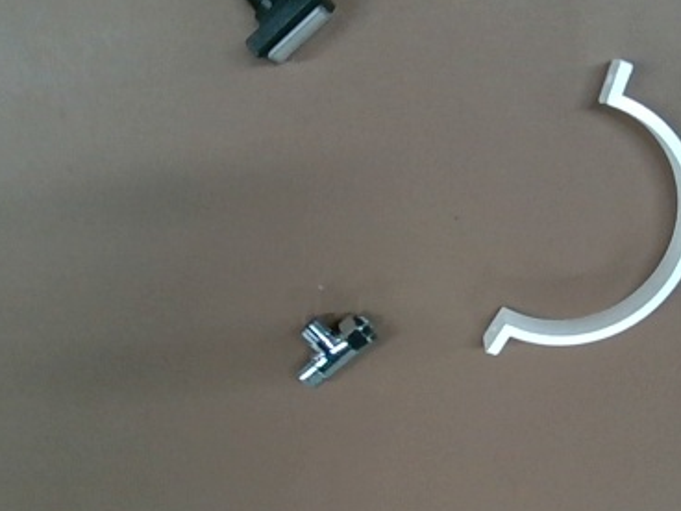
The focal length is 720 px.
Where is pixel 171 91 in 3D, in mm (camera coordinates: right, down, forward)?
(-102, -99, 456)

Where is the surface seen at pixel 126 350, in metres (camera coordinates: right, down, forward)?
(-0.147, 0.067, 0.509)

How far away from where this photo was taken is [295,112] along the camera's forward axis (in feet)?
1.472

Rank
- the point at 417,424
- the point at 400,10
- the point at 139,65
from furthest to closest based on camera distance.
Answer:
the point at 417,424 → the point at 139,65 → the point at 400,10

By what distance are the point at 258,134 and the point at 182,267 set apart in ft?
0.339

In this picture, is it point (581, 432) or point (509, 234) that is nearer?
point (509, 234)

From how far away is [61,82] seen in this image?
18.24 inches

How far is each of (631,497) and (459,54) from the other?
331mm

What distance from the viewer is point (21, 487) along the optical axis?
1.811ft

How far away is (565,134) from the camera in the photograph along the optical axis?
43.0cm

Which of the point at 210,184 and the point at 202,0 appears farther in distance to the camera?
the point at 210,184

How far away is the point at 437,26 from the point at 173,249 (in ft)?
0.718

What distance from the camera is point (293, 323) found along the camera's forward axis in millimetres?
487

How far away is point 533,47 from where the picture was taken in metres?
0.419

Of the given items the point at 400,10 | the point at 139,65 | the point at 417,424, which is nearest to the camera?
the point at 400,10

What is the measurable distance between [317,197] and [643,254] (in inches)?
8.30

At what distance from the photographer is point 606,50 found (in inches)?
16.30

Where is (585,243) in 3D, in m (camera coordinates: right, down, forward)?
(0.156, -0.008, 0.446)

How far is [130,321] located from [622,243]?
331 millimetres

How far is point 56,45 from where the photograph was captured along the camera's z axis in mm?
457

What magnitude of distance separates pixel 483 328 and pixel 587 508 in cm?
16.2

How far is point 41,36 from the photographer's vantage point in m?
0.457
